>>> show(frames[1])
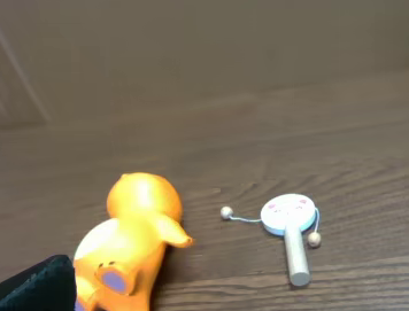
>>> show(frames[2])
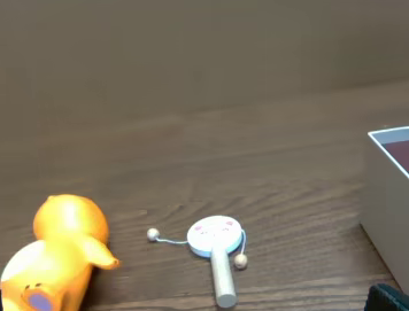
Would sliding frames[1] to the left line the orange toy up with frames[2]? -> yes
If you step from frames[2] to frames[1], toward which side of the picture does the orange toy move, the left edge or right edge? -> right edge
